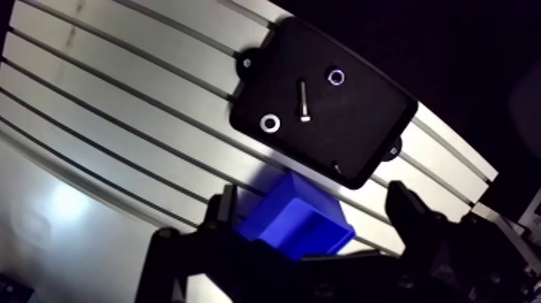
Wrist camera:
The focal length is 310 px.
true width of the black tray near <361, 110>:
14.9 centimetres.
